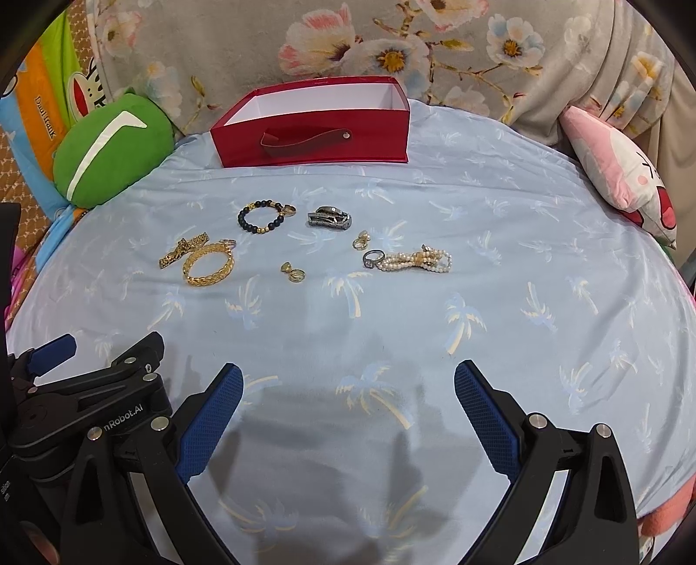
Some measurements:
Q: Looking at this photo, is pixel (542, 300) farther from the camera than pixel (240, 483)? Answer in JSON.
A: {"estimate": true}
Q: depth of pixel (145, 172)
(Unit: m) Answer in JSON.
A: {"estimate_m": 0.485}
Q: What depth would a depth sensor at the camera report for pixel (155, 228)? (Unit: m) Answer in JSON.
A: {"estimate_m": 0.318}
